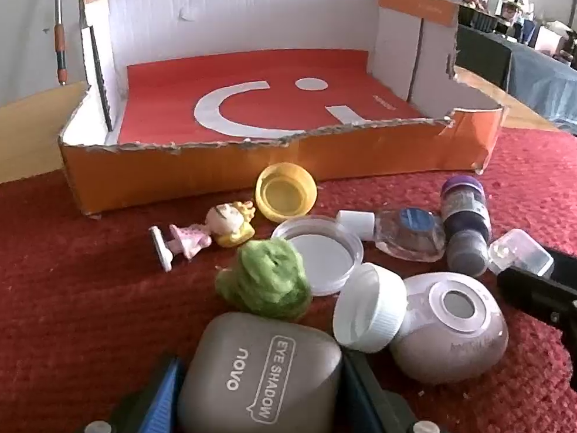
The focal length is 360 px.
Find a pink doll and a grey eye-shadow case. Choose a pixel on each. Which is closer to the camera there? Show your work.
Pink doll: pixel (202, 236), depth: about 16.6 cm
Grey eye-shadow case: pixel (261, 388), depth: about 10.4 cm
Comparison: 10.4 < 16.6
Answer: grey eye-shadow case
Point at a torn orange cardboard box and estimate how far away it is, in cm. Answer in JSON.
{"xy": [278, 156], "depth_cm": 18.1}
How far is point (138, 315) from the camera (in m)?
0.141
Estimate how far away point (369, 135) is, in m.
0.181
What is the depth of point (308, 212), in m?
0.187
